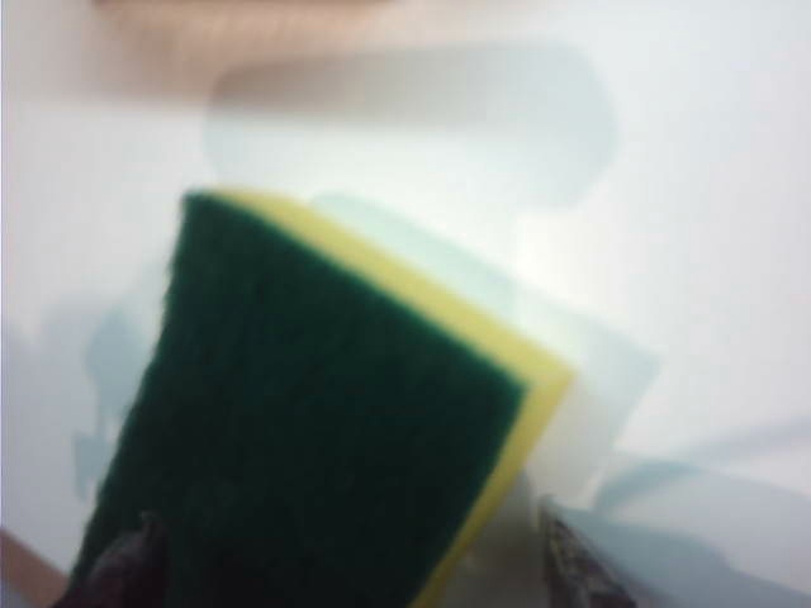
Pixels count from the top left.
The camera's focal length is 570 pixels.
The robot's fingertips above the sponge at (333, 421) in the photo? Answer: no
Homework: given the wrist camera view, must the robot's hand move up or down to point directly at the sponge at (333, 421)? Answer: up
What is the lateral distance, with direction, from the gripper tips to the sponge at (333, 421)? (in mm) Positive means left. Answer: +4
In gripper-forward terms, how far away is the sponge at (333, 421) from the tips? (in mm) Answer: 8
